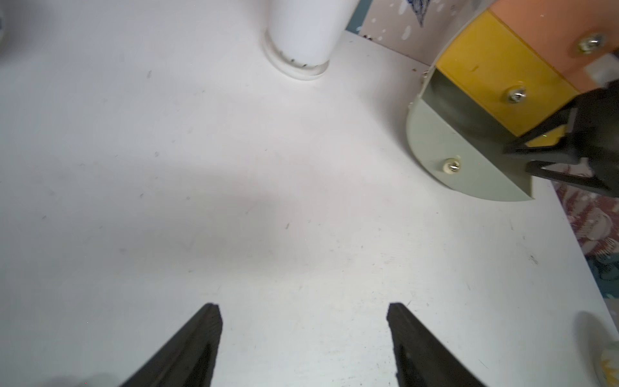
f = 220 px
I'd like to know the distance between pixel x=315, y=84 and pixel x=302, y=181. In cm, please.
17.7
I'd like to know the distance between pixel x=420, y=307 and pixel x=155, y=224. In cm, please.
33.7
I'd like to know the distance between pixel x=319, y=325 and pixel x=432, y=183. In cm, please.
29.9
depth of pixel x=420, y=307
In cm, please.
29.2
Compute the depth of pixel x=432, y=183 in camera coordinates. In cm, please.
38.9
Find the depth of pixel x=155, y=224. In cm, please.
22.3
